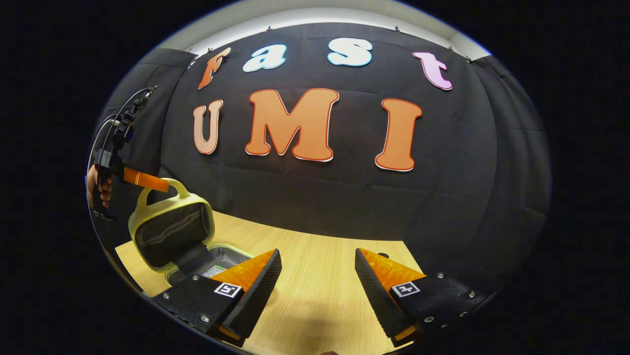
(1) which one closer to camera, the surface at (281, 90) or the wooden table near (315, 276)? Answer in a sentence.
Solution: Of the surface at (281, 90) and the wooden table near (315, 276), the camera is closer to the wooden table near (315, 276).
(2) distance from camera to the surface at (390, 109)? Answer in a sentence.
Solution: The z-distance from the camera to the surface at (390, 109) is 46.5 centimeters.
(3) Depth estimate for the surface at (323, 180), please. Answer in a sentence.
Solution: The distance from the camera to the surface at (323, 180) is 58.4 centimeters.
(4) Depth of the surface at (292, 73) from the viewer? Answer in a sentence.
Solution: Relative to the camera, the surface at (292, 73) sits at a depth of 47.9 centimeters.
